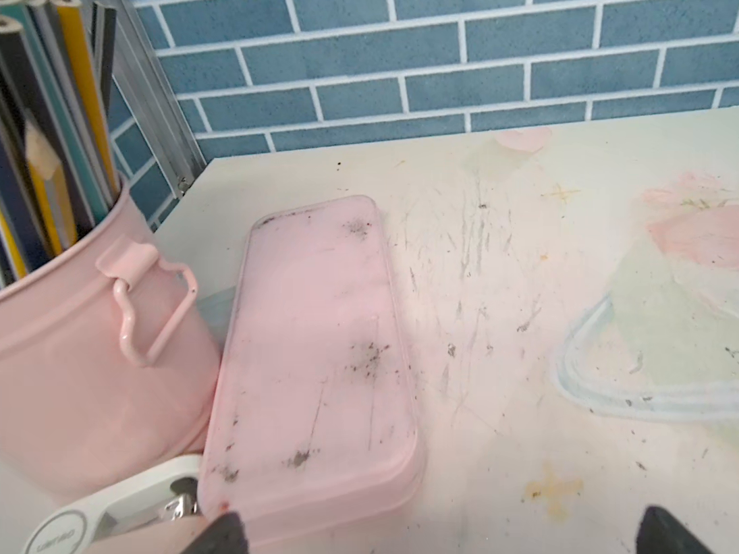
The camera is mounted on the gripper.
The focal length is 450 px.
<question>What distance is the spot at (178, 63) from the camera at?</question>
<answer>Approx. 19.3 in</answer>
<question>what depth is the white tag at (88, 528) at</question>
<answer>Approx. 7.8 in</answer>
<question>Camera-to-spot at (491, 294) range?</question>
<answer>Approx. 10.8 in</answer>
